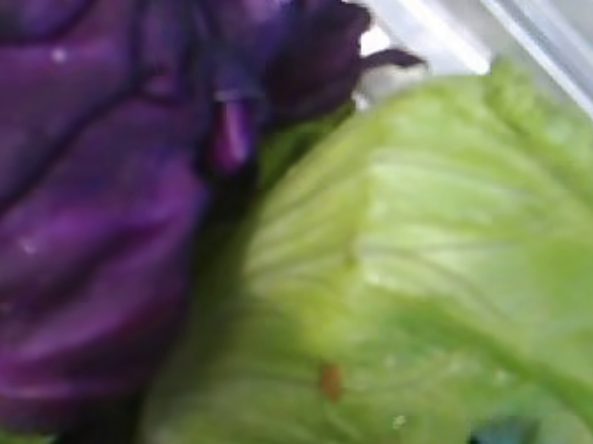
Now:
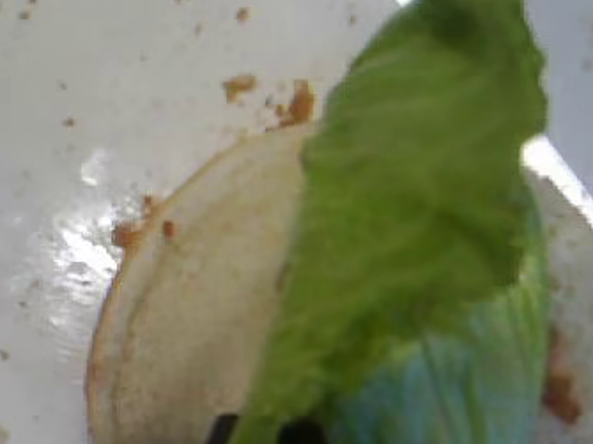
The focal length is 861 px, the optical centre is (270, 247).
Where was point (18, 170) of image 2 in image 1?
out of view
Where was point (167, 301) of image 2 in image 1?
out of view
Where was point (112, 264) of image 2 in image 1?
out of view
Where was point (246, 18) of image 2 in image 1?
out of view
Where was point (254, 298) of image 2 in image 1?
out of view
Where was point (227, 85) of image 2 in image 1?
out of view
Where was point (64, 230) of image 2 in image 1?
out of view
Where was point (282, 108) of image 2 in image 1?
out of view
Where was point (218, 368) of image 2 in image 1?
out of view
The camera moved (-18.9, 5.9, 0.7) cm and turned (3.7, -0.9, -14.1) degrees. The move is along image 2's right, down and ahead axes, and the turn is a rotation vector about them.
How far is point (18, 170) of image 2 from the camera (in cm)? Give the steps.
In image 1: out of view, so can't triangulate
Depth ≈ 16.2 cm
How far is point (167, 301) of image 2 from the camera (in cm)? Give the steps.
In image 1: out of view, so can't triangulate
Depth ≈ 14.8 cm
